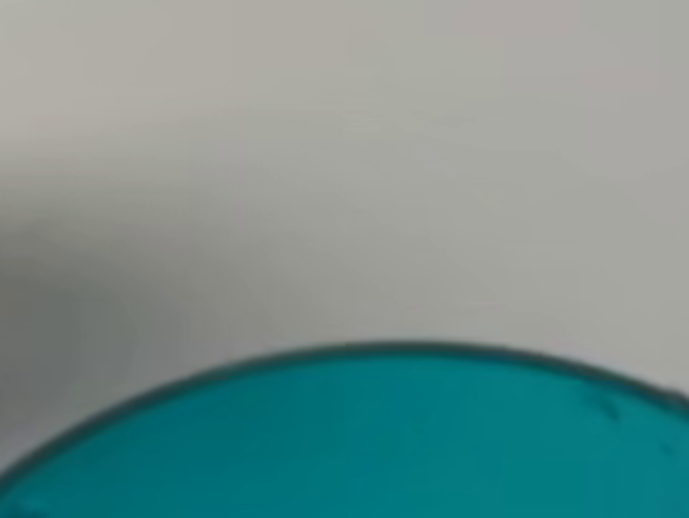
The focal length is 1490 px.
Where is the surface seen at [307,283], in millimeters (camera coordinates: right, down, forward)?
(-6, 4, 258)

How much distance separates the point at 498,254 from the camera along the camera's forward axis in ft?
0.854

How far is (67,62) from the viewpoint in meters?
0.312

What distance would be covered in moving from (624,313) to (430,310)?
1.27 inches

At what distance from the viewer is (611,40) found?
306 millimetres

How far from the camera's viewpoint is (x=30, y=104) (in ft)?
0.989

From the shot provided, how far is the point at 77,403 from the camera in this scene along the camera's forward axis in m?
0.239

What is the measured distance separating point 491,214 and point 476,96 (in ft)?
0.117

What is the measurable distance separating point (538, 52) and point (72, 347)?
115 millimetres

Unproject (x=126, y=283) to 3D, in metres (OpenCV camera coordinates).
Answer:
(-0.038, 0.004, 0.261)

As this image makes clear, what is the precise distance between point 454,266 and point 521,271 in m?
0.011

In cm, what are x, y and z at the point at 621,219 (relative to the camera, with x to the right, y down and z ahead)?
(4.9, -0.7, 26.6)

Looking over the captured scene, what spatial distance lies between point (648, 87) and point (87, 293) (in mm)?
116

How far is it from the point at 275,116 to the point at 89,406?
3.15 inches

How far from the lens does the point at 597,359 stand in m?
0.240

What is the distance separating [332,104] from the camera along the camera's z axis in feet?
0.970

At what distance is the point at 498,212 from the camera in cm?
26.9

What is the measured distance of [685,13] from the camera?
0.311m
